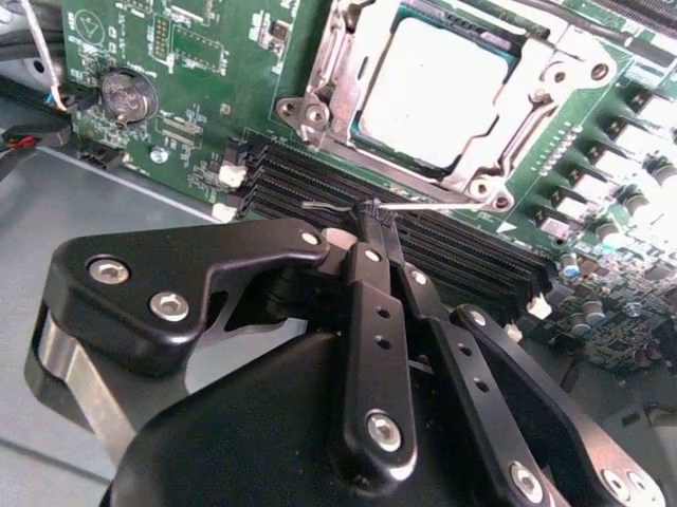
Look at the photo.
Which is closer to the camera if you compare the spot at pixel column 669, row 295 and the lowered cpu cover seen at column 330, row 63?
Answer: lowered cpu cover seen at column 330, row 63
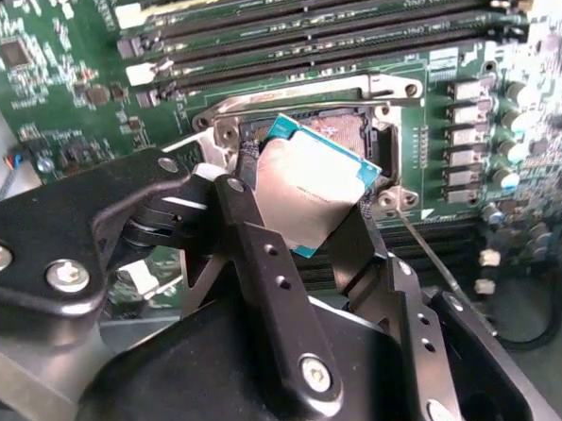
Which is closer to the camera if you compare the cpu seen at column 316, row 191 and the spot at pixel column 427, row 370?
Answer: spot at pixel column 427, row 370
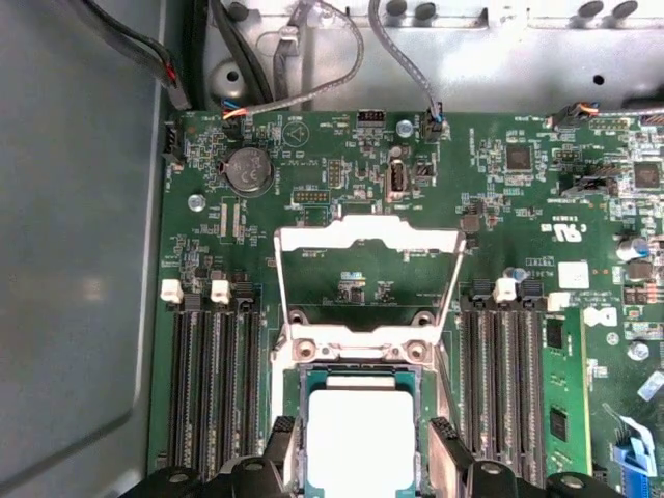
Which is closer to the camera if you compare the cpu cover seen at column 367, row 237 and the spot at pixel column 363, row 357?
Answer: cpu cover seen at column 367, row 237
